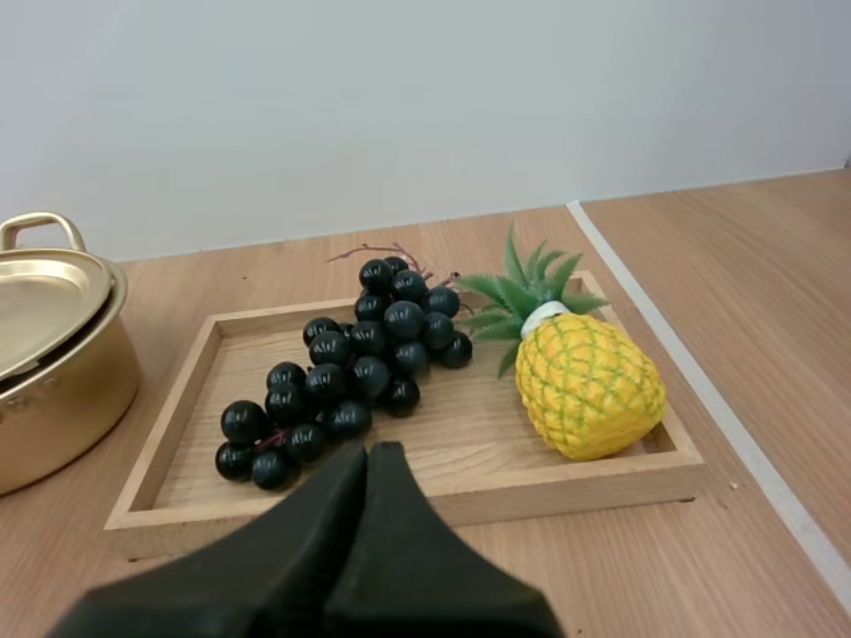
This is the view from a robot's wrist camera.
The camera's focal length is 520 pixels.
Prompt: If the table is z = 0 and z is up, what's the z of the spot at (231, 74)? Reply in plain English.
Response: The spot at (231, 74) is 146 mm above the table.

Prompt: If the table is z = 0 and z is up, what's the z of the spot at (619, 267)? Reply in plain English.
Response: The spot at (619, 267) is 0 mm above the table.

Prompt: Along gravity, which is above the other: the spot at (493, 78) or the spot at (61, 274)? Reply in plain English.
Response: The one that's higher is the spot at (493, 78).

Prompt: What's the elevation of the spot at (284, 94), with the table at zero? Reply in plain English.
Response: Measured up from the table, the spot at (284, 94) is at 127 mm.

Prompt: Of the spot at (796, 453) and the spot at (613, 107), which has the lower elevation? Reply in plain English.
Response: Of the spot at (796, 453) and the spot at (613, 107), the spot at (796, 453) is lower.

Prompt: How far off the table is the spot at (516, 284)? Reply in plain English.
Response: Measured up from the table, the spot at (516, 284) is at 63 mm.

